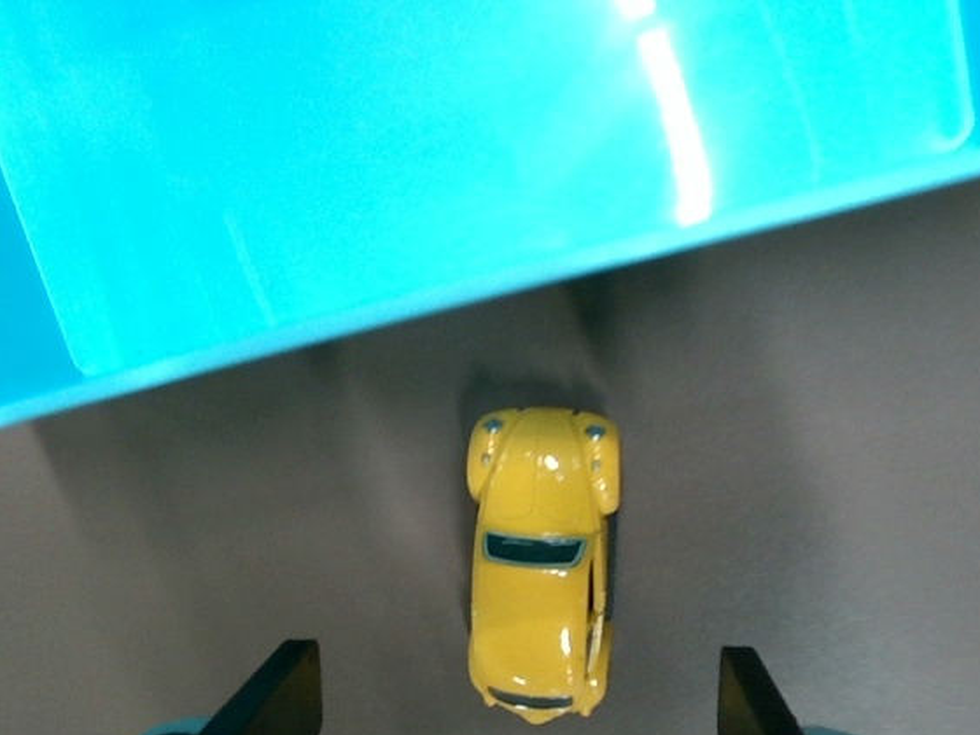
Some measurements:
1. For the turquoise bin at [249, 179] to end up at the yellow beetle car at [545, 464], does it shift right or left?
right
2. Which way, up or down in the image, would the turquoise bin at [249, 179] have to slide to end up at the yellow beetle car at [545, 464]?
down
